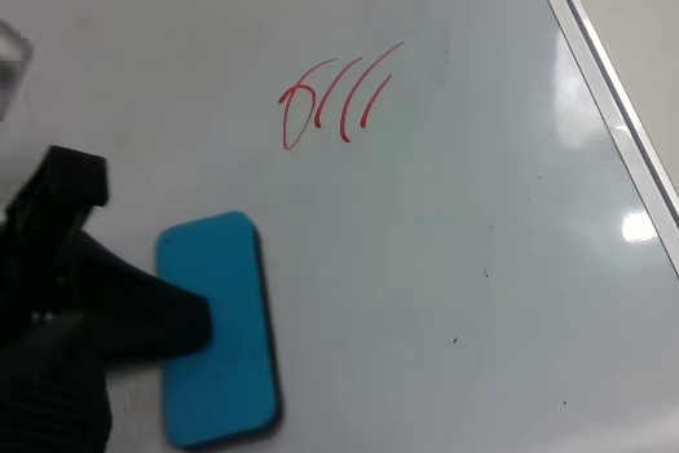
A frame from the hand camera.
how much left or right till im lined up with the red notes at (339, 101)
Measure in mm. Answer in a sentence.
The lateral shift required before the jaws line up with the red notes at (339, 101) is 47mm left.
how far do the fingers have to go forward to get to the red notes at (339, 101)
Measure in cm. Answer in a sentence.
Along the gripper's pointing direction, the red notes at (339, 101) lies ahead of the fingertips by 36.5cm.
